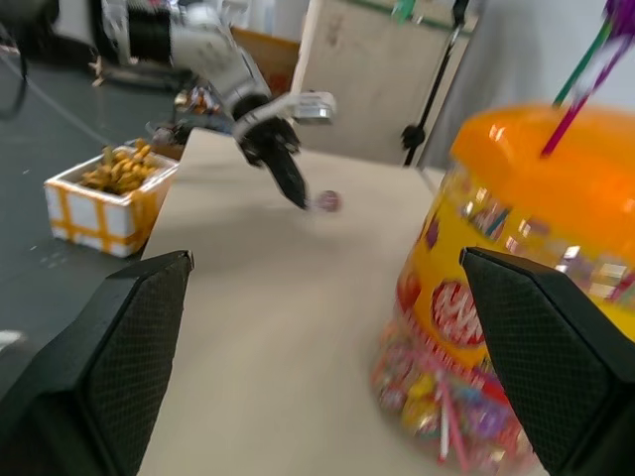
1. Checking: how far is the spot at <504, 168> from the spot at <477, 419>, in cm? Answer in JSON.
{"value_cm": 14.6}
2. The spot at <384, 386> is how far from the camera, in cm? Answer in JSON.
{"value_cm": 27.8}
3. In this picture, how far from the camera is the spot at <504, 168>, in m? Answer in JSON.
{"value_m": 0.172}
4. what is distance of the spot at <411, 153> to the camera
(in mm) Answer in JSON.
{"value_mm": 1073}
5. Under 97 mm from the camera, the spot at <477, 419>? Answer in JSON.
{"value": false}
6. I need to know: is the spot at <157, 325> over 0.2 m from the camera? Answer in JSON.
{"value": false}
